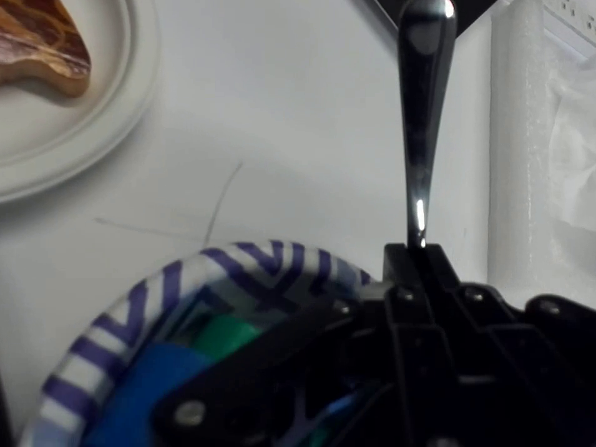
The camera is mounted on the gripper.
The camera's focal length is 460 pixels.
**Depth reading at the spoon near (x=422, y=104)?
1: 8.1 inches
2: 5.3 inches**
2: 5.3 inches

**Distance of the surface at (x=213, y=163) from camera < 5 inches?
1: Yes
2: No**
2: No

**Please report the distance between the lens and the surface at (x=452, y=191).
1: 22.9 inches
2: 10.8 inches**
2: 10.8 inches

